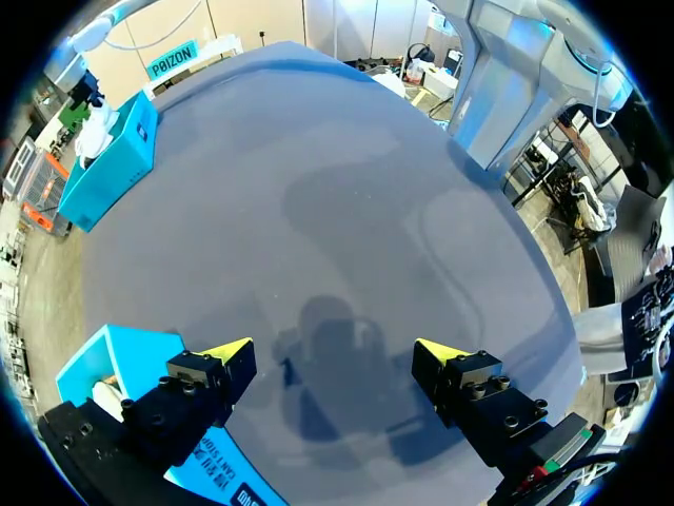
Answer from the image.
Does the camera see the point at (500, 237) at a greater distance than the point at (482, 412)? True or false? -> true
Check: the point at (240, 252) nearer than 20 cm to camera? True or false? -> false
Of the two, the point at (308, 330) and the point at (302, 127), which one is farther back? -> the point at (302, 127)
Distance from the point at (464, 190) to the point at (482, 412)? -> approx. 40.6 cm
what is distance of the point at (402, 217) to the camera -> approx. 32.8 cm
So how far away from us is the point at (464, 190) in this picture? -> approx. 35.1 cm
